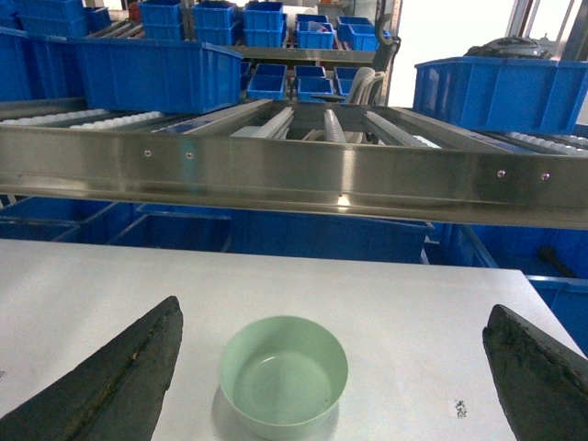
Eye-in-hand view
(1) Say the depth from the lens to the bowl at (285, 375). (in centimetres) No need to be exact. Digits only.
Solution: 39
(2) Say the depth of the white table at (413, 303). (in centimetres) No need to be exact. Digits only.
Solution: 50
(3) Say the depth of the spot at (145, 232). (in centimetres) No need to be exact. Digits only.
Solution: 121
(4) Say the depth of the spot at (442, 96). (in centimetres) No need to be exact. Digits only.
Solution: 98
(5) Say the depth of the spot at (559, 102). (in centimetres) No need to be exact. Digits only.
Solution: 90
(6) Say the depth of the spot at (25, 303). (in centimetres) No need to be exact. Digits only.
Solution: 46
